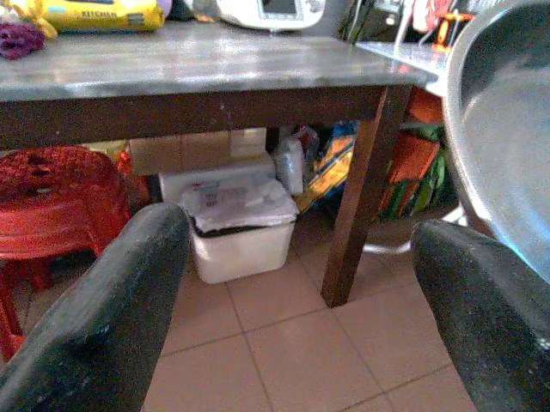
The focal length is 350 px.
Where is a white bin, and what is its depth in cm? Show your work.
Position in the image: (226, 257)
Endpoints: (193, 254), (287, 252)
Apparent size = √((287 − 193)² + (254 − 252)²) = 94 px
Physical size ≈ 28.7 cm
Distance = focal length × physical size / apparent size = 350 × 28.7 / 94 = 106.9 cm
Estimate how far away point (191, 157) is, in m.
1.054
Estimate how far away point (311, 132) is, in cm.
114.7
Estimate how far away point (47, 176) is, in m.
0.701
